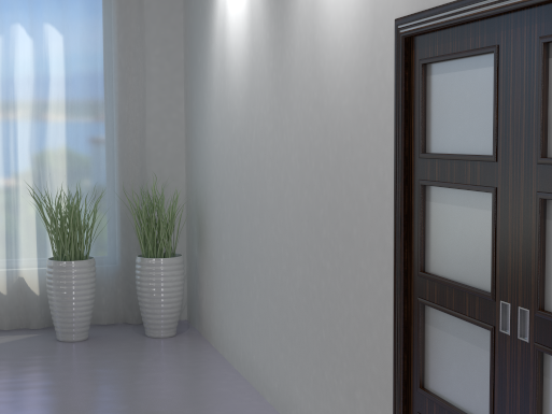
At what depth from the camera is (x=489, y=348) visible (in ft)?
10.6

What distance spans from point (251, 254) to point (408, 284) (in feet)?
7.85

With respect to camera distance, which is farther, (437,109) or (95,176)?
(95,176)

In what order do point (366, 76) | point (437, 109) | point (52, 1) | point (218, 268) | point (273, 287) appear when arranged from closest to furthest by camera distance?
point (437, 109) → point (366, 76) → point (273, 287) → point (218, 268) → point (52, 1)

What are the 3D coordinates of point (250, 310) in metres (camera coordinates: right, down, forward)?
(-0.17, 0.67, 6.16)

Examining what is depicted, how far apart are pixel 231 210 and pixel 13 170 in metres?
2.25

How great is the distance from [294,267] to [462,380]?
188cm

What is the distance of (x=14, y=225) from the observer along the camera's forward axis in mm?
7809

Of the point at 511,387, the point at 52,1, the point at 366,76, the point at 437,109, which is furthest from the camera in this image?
the point at 52,1

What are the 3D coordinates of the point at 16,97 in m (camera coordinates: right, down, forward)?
(-2.14, -0.91, 7.75)

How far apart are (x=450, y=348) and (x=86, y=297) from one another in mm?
4419

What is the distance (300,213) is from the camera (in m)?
5.06

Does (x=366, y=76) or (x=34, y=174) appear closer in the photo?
(x=366, y=76)

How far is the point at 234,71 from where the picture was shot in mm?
6407

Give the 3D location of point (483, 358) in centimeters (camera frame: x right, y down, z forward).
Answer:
(69, 51, 326)

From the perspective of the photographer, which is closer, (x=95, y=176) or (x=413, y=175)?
(x=413, y=175)

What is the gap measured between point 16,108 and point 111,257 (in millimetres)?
1482

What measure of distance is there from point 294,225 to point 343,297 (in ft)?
2.69

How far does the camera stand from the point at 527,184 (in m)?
2.93

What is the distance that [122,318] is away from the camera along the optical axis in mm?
8156

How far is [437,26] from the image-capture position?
11.2 ft

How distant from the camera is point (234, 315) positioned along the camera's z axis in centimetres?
660

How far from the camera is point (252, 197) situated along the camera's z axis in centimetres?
602
